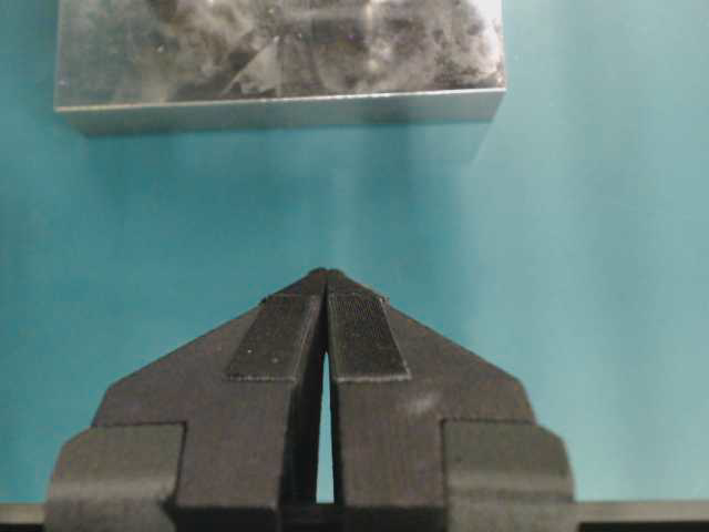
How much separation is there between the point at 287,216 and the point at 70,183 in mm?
80

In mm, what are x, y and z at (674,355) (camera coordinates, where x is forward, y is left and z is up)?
(232, -110, -31)

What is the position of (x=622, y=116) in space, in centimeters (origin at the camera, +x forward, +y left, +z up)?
(24.8, -9.9, 5.1)

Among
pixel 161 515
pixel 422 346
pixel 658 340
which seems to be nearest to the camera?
pixel 161 515

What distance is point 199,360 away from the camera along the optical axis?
3.81 inches

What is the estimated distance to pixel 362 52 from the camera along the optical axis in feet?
0.766

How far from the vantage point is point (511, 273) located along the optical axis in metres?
0.240

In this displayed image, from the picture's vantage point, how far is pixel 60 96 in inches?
9.31

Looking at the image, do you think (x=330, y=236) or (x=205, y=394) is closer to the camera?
(x=205, y=394)

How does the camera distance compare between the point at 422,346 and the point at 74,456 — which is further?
the point at 422,346

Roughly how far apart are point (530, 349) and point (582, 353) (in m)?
0.017

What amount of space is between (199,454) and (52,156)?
209 millimetres

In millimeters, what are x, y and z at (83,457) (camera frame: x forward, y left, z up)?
(75, 28, -21)

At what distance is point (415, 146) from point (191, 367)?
0.171 meters

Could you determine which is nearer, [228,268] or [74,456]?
[74,456]

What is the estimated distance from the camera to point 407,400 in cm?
8.5

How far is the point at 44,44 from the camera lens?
0.264 meters

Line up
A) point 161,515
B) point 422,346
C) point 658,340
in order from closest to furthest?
point 161,515 < point 422,346 < point 658,340

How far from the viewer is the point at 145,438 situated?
0.078m

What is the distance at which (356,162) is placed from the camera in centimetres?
25.0

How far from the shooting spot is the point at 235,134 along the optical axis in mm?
254

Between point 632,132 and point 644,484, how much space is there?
11.9 cm

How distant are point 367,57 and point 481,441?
0.585 ft
